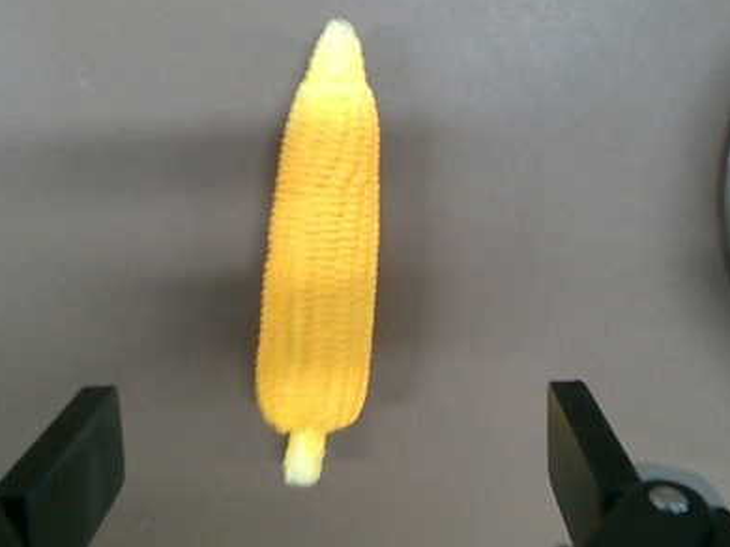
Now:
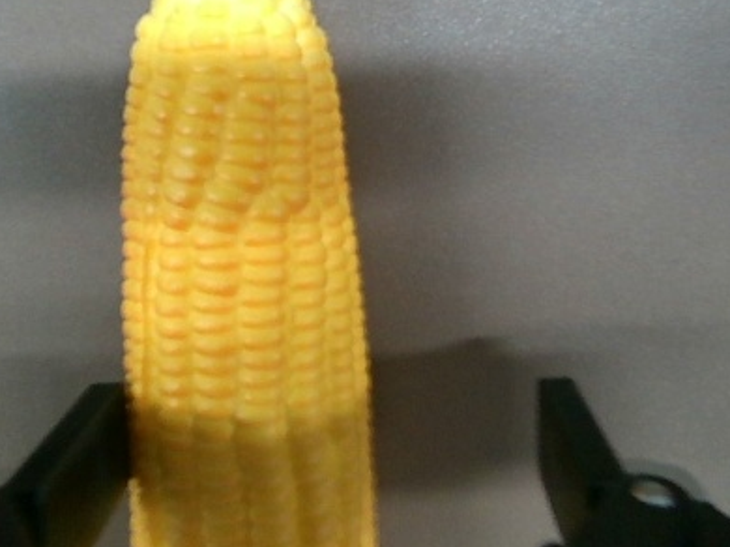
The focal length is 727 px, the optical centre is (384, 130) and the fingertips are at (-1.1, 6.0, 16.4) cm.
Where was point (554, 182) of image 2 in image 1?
[480, 185]
